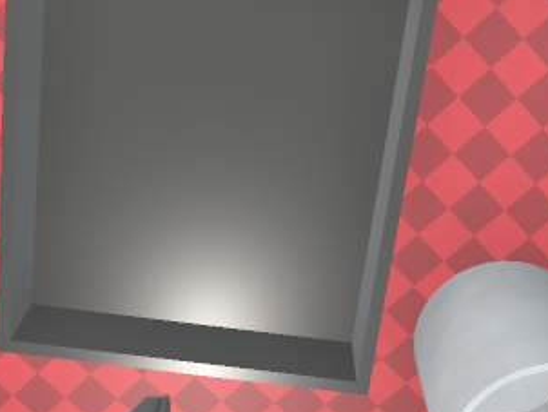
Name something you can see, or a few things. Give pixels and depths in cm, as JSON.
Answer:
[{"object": "tray", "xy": [205, 131], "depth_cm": 46.1}]

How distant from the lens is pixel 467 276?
47.5cm

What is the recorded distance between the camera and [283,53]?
1.474 feet

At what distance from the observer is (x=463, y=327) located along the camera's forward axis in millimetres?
434

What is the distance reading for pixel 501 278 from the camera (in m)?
0.460

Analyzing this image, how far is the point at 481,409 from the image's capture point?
0.501 meters

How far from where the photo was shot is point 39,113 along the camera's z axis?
45.8 cm

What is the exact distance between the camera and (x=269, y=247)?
1.566ft

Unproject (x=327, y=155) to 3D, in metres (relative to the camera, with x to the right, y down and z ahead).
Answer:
(0.025, -0.023, 0.463)

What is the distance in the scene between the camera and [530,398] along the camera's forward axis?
1.635 ft
